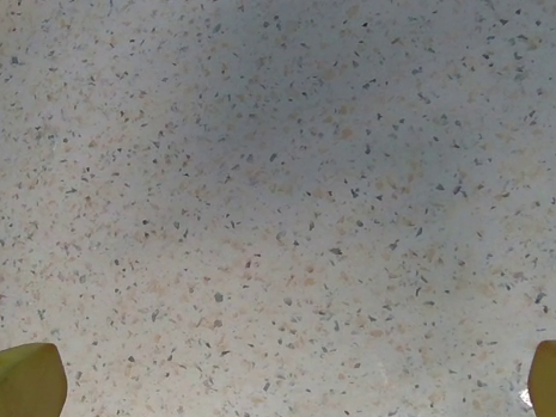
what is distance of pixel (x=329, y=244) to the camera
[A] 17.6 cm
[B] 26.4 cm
A
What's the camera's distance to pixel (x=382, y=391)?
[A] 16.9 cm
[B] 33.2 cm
A
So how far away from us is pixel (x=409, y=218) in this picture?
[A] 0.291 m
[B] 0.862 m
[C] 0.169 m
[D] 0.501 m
C
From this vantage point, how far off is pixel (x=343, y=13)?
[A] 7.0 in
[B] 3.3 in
A
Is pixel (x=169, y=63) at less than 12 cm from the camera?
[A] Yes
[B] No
B
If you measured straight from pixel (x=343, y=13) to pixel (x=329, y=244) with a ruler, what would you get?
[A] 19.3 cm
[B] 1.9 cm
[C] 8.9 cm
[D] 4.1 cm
C
